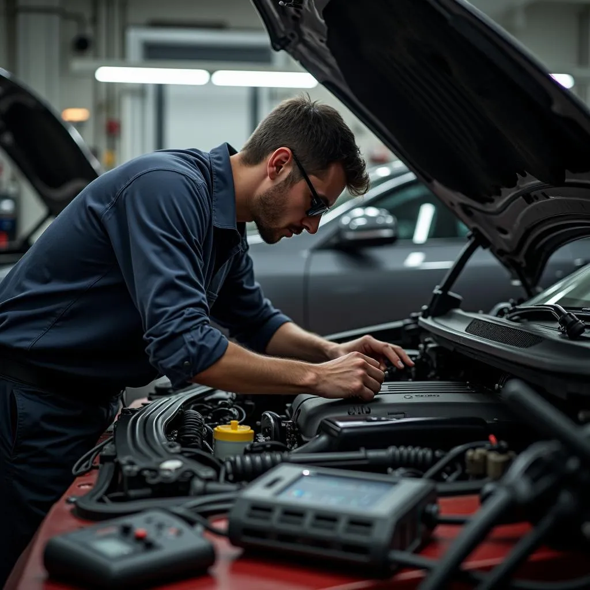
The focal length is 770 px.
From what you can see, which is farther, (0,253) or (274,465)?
(0,253)

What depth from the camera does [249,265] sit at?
7.68 feet

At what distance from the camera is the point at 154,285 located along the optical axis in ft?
4.90

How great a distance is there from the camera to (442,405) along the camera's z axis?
1.54 meters

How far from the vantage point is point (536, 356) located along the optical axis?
4.64 ft

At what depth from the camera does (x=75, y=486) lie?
1312mm

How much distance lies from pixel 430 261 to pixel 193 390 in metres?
2.28

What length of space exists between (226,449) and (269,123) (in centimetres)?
85

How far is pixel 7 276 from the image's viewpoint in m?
1.93

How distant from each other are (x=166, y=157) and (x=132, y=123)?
7.98m

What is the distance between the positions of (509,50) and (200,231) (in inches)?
29.1

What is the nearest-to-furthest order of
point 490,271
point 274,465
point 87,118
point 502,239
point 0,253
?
point 274,465, point 502,239, point 490,271, point 0,253, point 87,118

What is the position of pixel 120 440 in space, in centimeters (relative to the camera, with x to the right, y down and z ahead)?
(-33, 27, 144)

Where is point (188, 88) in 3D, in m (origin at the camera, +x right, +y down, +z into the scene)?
(-1.30, -2.53, 9.45)

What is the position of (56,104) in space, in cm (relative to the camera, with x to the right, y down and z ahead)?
(-282, -225, 911)

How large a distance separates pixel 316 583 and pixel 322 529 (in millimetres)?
64

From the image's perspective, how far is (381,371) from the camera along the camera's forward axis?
163 centimetres

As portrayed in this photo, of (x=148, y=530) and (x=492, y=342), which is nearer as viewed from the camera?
(x=148, y=530)

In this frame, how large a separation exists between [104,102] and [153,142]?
0.75 m

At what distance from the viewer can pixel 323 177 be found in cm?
187

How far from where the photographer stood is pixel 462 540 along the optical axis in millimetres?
816

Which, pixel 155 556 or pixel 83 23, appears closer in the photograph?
pixel 155 556

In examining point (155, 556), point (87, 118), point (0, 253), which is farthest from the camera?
point (87, 118)
